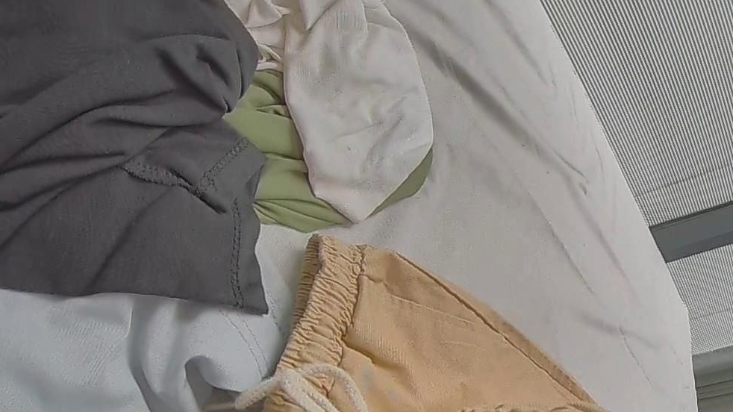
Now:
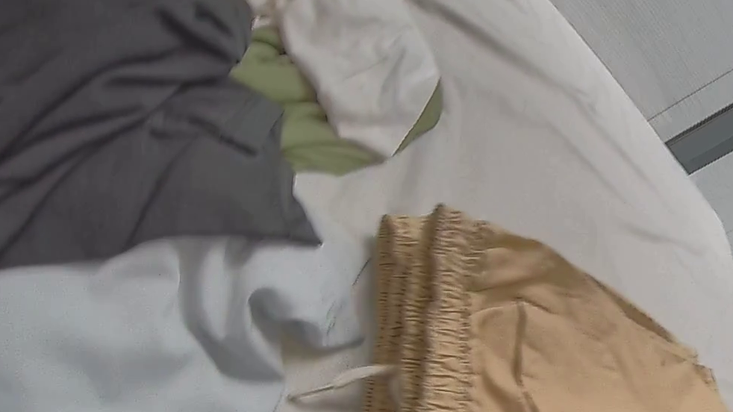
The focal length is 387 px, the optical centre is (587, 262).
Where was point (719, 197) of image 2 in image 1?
[693, 287]
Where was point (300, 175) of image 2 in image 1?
[265, 232]
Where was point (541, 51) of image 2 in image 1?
[546, 124]
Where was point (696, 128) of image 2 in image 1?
[689, 218]
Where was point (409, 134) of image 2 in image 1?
[386, 200]
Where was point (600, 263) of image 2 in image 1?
[547, 353]
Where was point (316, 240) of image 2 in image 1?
[263, 308]
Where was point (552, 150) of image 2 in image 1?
[528, 231]
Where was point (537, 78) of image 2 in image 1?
[534, 153]
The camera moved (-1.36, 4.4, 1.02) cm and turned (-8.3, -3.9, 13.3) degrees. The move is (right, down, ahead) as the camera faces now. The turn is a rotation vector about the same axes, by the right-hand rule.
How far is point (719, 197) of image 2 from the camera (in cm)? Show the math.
Same point in image 1: (693, 287)
Lens distortion: small
Corrected for the turn = (693, 287) rotated by (8.3, 3.9, -13.3) degrees = (719, 202)
Shift in y = 202 - 197 = 5 px, too small to triangulate
Estimated depth: about 160.7 cm
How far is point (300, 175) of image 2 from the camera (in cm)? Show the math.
Same point in image 1: (265, 232)
Lens distortion: too large to triangulate
Estimated depth: about 18.6 cm
